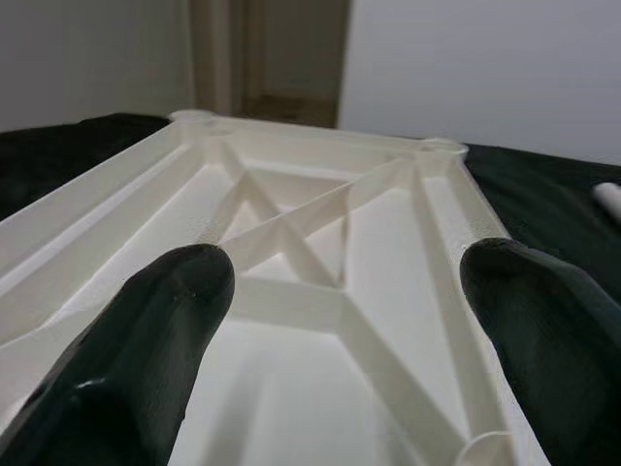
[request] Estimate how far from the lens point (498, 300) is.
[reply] 86 millimeters.
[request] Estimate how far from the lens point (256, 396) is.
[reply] 201 millimeters.
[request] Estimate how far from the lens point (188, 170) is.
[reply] 394 millimeters.
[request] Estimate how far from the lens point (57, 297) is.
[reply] 229 millimeters.
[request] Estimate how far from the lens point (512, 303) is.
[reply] 80 millimeters.
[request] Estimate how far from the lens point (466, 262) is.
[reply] 100 millimeters.
